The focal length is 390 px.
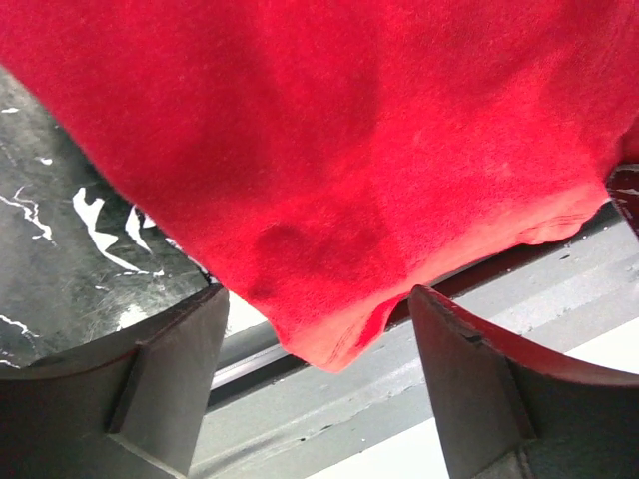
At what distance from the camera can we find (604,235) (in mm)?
207

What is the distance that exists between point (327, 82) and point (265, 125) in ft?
0.07

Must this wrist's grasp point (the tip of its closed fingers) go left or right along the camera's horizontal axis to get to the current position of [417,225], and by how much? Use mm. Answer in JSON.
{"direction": "right", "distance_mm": 39}

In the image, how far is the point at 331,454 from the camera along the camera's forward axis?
25.8 cm

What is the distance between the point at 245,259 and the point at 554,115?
123 mm

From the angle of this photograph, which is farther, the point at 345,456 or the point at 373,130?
the point at 345,456

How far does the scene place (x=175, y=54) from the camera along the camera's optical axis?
9.6 cm

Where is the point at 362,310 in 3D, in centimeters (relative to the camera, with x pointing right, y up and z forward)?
(1.7, -2.8, 16.1)

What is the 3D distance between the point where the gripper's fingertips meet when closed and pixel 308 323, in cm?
1.2

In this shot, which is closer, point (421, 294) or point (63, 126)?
point (63, 126)

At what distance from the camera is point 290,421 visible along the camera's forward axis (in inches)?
8.66

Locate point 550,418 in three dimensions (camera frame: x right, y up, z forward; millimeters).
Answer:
(36, -28, 60)

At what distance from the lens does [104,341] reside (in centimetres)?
8.6

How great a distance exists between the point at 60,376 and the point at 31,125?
2.89 inches

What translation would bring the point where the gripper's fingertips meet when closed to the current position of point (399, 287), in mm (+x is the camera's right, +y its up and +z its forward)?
(34, 1, 11)

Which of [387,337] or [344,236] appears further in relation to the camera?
[387,337]

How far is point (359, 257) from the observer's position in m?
0.15

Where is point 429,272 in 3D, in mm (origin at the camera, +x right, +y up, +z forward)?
(46, -13, 164)

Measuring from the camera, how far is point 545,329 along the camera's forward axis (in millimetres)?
247

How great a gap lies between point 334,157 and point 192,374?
0.261 ft

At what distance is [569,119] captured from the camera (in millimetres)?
142

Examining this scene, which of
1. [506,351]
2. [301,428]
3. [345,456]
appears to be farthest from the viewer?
[345,456]

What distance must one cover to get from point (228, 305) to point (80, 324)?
0.05 m

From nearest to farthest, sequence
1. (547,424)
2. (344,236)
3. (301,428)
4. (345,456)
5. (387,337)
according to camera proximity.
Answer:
(547,424) → (344,236) → (387,337) → (301,428) → (345,456)

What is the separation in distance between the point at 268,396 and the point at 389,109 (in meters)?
0.15

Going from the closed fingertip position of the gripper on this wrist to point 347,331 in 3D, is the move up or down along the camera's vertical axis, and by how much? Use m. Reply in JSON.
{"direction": "down", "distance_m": 0.019}

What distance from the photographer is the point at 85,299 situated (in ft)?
0.44
